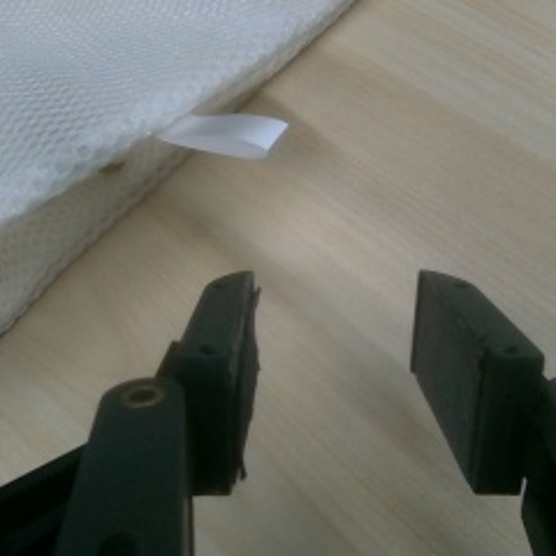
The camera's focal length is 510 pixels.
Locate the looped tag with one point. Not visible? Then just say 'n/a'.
225,130
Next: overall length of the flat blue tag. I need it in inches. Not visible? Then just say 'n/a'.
n/a
